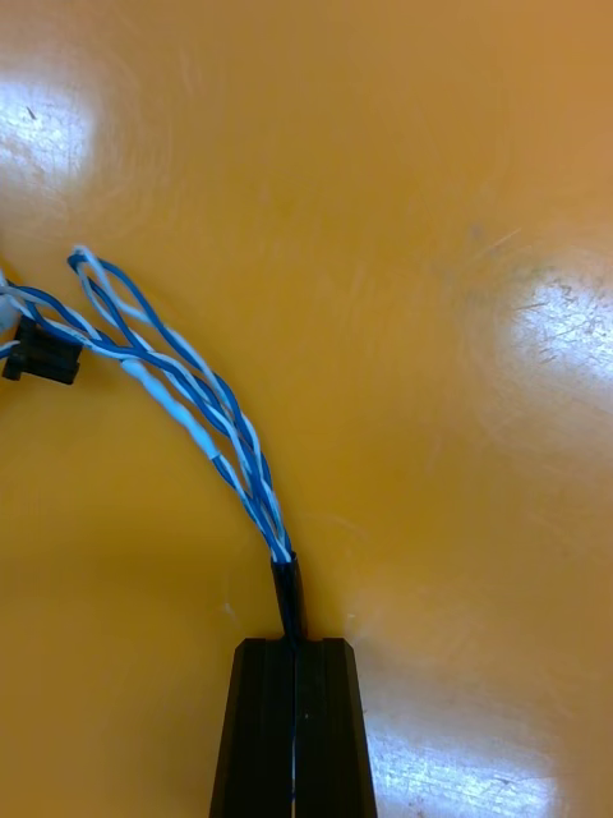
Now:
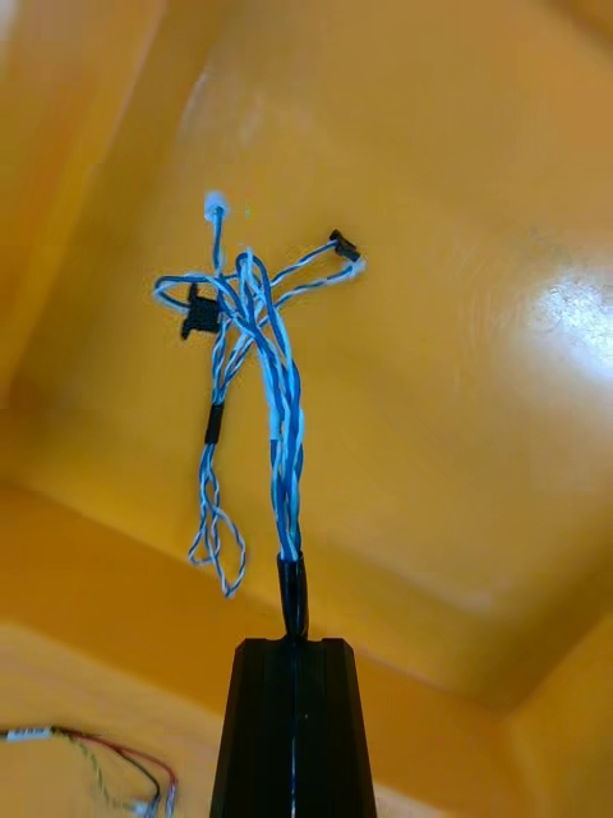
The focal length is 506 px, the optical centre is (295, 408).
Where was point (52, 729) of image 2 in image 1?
out of view
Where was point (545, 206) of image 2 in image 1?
[498, 180]
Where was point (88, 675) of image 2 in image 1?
out of view
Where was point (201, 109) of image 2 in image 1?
out of view
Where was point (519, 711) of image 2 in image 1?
out of view
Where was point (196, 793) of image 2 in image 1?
out of view
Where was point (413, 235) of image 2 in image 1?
[218, 295]
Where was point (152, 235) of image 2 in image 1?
out of view
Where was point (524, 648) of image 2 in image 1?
out of view
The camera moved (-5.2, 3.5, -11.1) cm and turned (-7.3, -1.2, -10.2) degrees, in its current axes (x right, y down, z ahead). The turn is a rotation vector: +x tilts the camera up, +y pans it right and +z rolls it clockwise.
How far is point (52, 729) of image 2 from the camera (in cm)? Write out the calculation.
Same point in image 1: out of view, so can't triangulate
Depth ≈ 27.8 cm
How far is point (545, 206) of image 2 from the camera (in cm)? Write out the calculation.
Same point in image 1: (498, 180)
Lens distortion: small
With the camera's turn undone = (498, 180) rotated by (7.3, 1.2, 10.2) degrees = (570, 140)
Parallax in y = 140 − 206 = -66 px
Pixels from centre = 140 − 408 = -268 px
Depth = (focal length × move down − pixels from centre × move ahead) ÷ parallax = (506 × 3.5 − (-268) × (-11.1)) ÷ (-66) = (1771 − 2974.8) ÷ (-66) = -1203.8 ÷ (-66) = 18.2 cm
